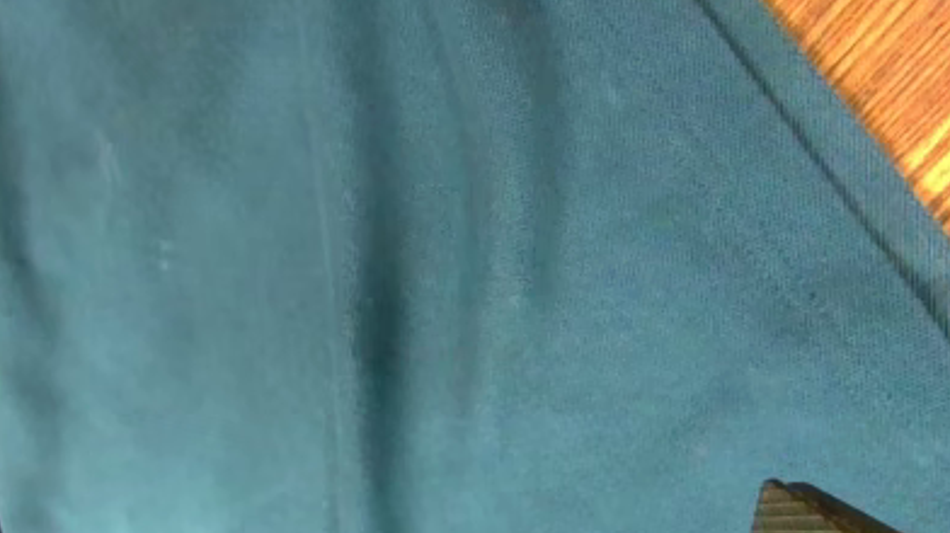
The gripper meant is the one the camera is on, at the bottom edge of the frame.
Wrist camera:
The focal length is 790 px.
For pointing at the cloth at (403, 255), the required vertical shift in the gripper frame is down.
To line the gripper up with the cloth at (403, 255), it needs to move 2 mm right.
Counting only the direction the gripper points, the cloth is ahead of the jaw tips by 129 mm.
